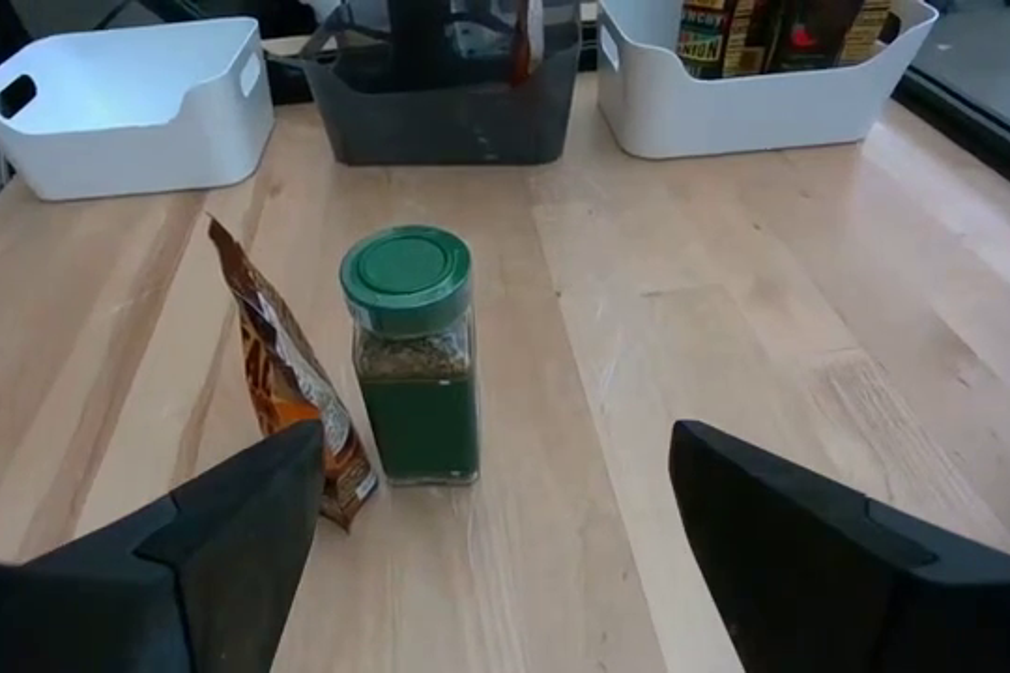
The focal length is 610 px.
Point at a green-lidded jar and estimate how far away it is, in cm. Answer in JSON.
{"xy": [408, 356], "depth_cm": 20.7}
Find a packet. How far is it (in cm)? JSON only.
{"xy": [288, 404], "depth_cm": 19.9}
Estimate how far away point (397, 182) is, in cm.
45.1
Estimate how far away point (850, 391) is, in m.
0.281
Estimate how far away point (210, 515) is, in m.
0.070
